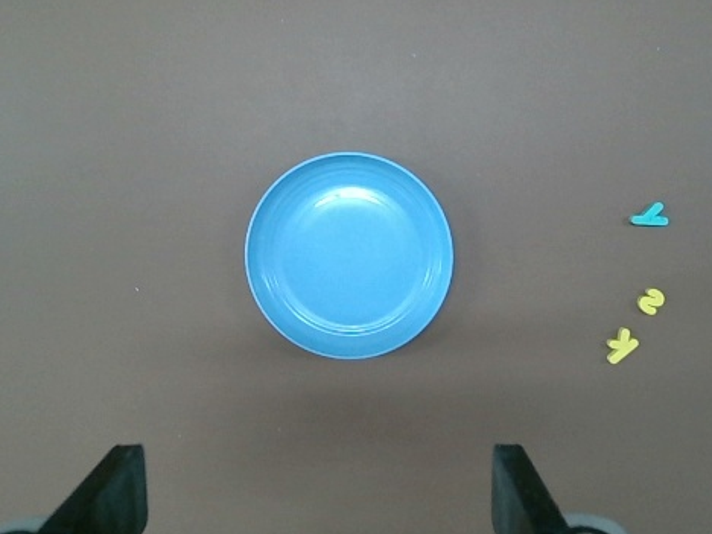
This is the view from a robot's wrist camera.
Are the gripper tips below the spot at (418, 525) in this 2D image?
no
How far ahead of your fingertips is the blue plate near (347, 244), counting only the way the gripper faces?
41.4 centimetres
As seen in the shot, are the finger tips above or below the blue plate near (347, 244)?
below
